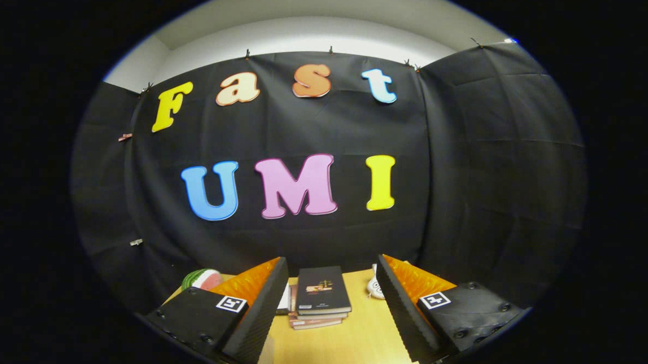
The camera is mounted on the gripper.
What's the 3D distance point column 385, row 312 to the watermelon slice located at column 202, row 280 (centimetres)? Tell me briefly.
=> Straight line: 71.2 centimeters.
Is the watermelon slice located at column 202, row 280 nearer to the camera than point column 223, row 218, or the other way round? Tell me briefly.
=> That would be the watermelon slice located at column 202, row 280.
Tell me the depth offset from point column 321, row 269 to point column 432, row 260. Report lengths in centimetres. Tell me briefly.
=> By about 26.6 centimeters.
